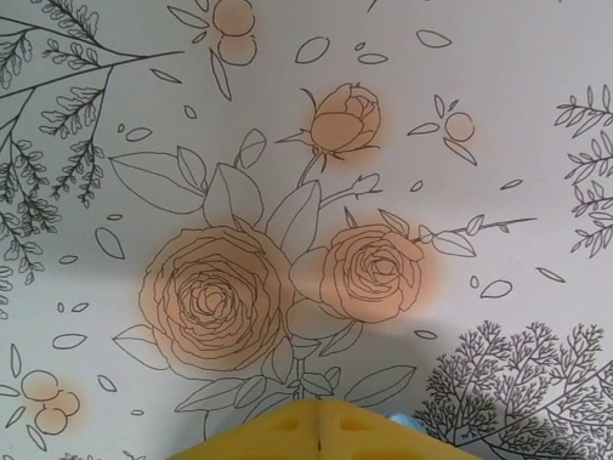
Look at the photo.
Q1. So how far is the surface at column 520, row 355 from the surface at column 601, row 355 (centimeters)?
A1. approximately 2.3 cm

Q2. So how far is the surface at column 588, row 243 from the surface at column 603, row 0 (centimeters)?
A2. approximately 6.3 cm

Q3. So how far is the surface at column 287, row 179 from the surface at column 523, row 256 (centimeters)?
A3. approximately 6.6 cm

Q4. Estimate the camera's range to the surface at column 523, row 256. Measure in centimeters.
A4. approximately 12.4 cm

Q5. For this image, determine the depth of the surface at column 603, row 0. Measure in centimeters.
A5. approximately 12.3 cm

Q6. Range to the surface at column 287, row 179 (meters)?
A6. approximately 0.122 m

